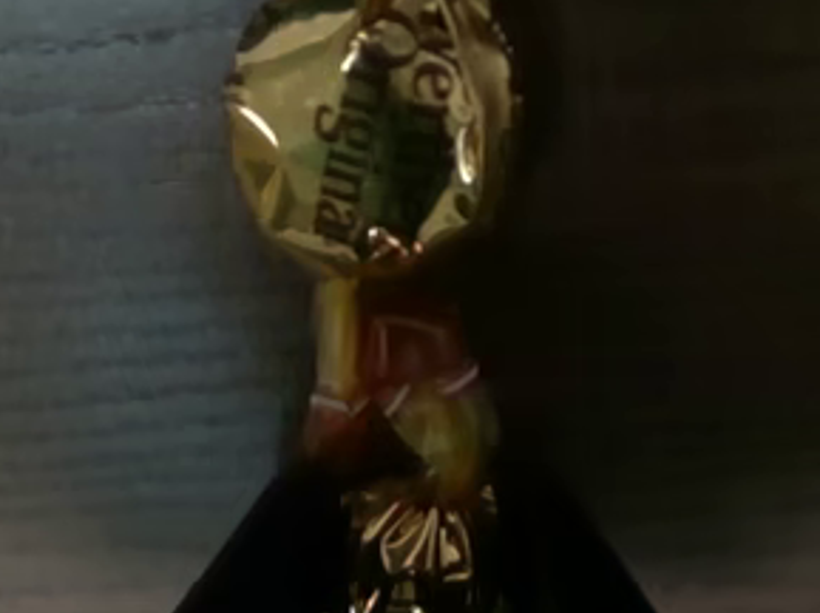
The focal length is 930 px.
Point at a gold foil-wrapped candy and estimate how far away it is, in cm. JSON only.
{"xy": [373, 89], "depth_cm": 6.6}
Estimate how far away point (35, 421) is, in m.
0.094
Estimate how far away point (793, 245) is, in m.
0.086
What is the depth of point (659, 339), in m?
0.090
